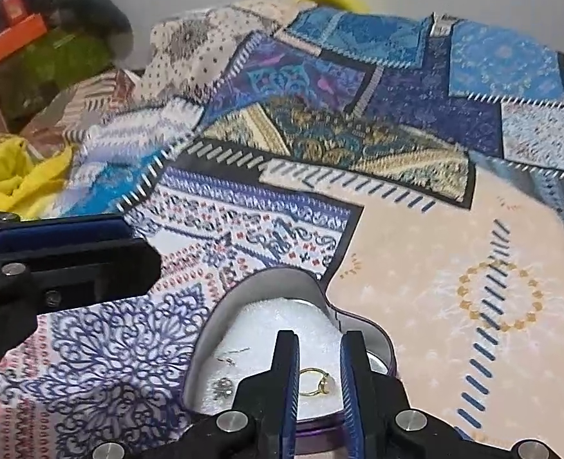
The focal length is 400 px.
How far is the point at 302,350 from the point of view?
0.195 meters

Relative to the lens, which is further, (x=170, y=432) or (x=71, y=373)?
(x=71, y=373)

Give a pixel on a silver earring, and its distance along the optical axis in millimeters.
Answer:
(223, 388), 176 millimeters

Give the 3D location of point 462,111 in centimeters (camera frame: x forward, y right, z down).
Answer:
(52.0, 26.0, -17.6)

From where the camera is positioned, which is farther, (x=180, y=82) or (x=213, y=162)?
(x=180, y=82)

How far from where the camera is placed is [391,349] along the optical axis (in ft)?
0.556

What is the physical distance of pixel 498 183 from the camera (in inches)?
11.48

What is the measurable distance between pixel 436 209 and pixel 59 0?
5.554 feet

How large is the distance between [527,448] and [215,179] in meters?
0.294

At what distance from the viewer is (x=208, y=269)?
0.266m

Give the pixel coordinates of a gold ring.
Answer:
(316, 380)

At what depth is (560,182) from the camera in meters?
0.382

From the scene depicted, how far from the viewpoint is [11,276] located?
0.286 ft

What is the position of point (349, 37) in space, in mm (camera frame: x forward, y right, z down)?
(672, 119, -357)

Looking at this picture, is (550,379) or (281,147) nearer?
(550,379)

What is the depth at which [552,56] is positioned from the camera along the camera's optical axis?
0.500 metres

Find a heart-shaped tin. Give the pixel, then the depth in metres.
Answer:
(261, 286), 0.223 metres

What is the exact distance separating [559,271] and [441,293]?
87 millimetres

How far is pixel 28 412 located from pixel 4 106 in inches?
73.63

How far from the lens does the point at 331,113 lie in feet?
1.174
